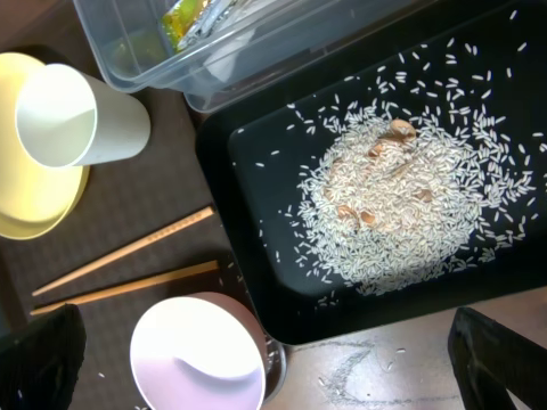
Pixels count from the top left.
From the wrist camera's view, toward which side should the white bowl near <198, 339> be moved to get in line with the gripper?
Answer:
right
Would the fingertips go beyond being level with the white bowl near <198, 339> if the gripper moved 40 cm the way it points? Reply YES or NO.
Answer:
YES
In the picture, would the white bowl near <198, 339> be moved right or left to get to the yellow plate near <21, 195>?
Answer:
left
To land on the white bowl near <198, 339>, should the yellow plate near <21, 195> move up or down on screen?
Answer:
down
